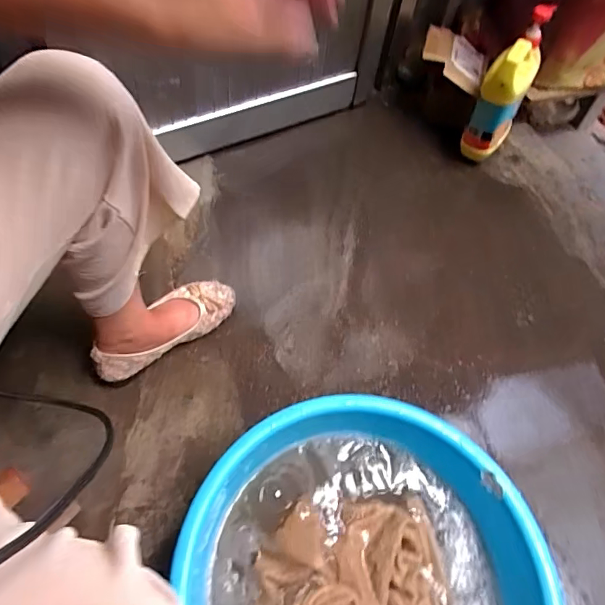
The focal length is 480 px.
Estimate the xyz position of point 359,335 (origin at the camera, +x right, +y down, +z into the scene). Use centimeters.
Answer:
(9.1, 5.3, 77.4)

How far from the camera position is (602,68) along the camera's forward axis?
96.8 cm

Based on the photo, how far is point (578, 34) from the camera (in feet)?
2.94

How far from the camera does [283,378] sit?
28.07 inches

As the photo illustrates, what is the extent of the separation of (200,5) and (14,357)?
1.833 feet

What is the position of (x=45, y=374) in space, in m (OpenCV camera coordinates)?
(-0.369, 0.103, 0.671)

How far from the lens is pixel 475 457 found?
0.55 meters

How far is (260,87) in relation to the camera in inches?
34.91

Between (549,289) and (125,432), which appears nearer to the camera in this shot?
(125,432)

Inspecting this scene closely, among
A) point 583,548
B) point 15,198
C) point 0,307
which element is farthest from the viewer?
point 583,548

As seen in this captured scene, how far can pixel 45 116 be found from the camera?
15.04 inches

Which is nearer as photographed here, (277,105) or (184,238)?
(184,238)

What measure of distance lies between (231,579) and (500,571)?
11.35 inches

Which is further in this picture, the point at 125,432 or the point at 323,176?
the point at 323,176

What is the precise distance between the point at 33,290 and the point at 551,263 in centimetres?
80.2

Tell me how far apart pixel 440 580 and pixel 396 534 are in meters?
0.07

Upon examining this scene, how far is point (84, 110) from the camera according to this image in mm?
389

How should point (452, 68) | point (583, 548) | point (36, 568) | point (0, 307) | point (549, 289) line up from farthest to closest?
1. point (452, 68)
2. point (549, 289)
3. point (583, 548)
4. point (0, 307)
5. point (36, 568)

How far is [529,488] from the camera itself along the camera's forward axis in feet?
2.22

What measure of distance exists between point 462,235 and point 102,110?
676mm

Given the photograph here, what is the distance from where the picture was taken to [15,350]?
65.6 centimetres

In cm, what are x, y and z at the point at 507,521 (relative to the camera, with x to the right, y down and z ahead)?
(21.9, 23.4, 52.7)

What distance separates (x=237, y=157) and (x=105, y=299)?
517 mm
